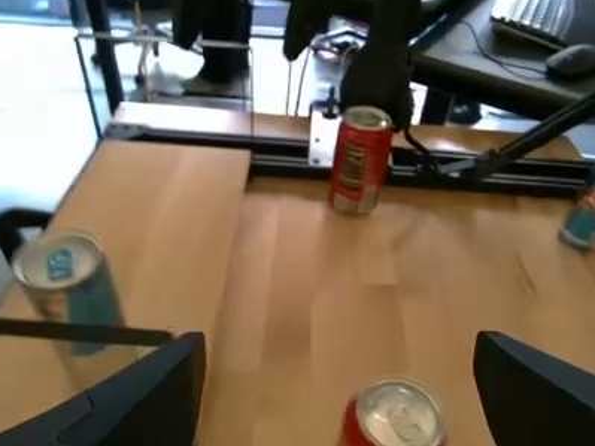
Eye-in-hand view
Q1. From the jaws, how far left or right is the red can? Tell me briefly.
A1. My estimate is 1.8in to the right.

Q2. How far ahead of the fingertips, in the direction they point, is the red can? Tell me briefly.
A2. The red can: 5.3in.

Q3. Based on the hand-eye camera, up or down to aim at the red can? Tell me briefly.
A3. The gripper should go down.

